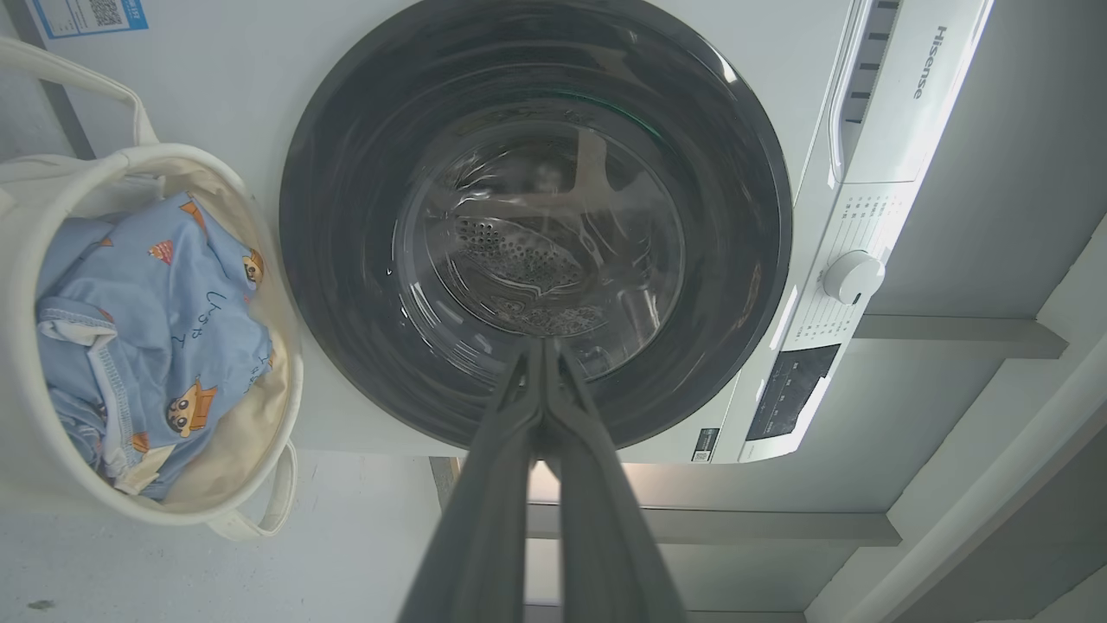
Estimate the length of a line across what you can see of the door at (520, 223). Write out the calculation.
True size ~ 48.6 cm
Opposite edges: (279, 223), (791, 223)
Apparent size = 791 - 279 = 512 px
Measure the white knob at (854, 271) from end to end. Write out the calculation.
True size ~ 5.7 cm
Opposite edges: (836, 300), (867, 253)
Apparent size = sqrt((867 - 836)**2 + (300 - 253)**2) = 56 px
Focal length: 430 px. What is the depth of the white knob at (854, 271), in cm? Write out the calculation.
Distance = focal length * true size / apparent size = 430 * 5.7 / 56 = 43.8 cm
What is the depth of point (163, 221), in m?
0.335
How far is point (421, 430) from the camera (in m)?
0.530
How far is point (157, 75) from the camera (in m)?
0.372
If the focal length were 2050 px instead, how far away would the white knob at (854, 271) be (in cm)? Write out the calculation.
Distance = focal length * true size / apparent size = 2050 * 5.7 / 56 = 208.7 cm
